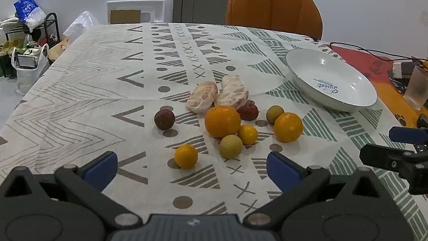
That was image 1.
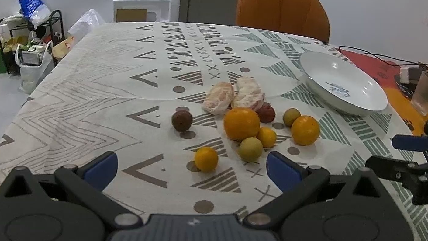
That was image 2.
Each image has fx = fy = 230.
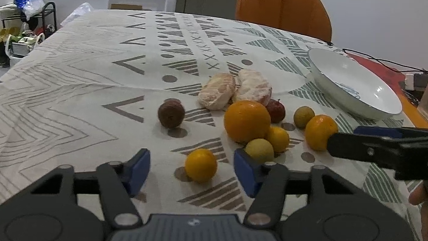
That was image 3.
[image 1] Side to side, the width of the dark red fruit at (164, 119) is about 2.5 cm.
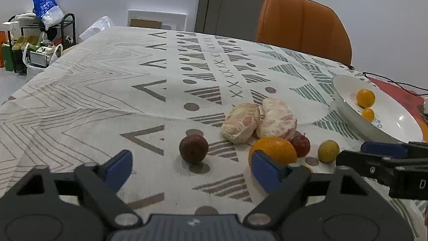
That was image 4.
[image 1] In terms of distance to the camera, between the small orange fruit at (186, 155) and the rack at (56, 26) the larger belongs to the rack.
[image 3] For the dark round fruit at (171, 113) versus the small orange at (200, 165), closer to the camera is the small orange.
